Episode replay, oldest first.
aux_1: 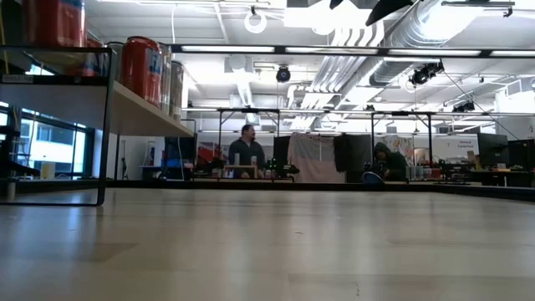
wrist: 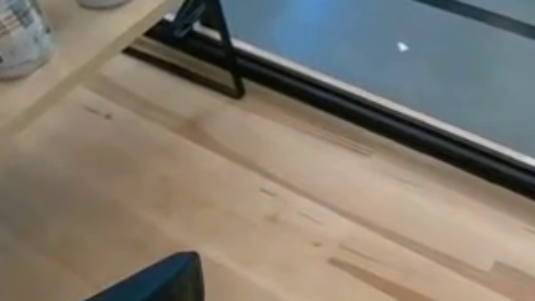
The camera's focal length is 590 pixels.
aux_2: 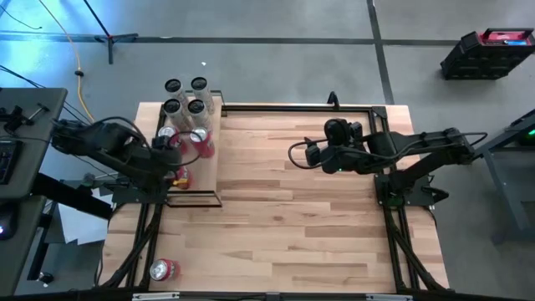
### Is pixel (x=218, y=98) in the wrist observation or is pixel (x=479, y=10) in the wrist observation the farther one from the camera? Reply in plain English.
Pixel (x=479, y=10) in the wrist observation lies farther out.

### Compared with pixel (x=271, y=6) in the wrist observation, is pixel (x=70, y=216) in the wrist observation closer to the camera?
yes

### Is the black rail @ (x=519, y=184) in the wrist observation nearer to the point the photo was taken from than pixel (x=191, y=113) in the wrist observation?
yes

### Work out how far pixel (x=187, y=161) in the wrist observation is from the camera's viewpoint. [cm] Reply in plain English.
57.2 cm, roughly.

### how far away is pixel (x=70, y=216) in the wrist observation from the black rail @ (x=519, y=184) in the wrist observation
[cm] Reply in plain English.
I'd say 39.5 cm.

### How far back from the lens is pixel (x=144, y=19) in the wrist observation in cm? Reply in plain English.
Depth: 48.0 cm.

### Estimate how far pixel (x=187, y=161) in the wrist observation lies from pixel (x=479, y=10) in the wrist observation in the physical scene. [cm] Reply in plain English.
Estimated: 175.0 cm.

